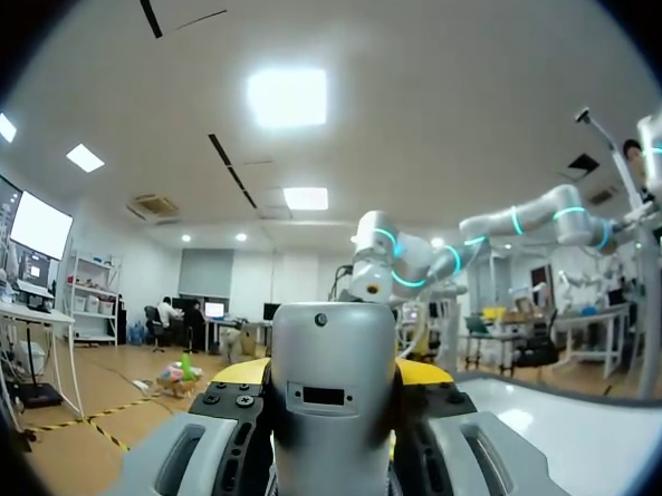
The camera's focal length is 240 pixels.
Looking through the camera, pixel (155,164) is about 2.27 meters away.
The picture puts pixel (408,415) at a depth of 0.06 meters.
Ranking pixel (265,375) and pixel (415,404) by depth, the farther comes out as pixel (265,375).
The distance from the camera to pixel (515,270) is 4.24 meters.
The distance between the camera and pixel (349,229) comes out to 4.37 meters.
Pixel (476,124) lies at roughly 1.78 meters from the camera.
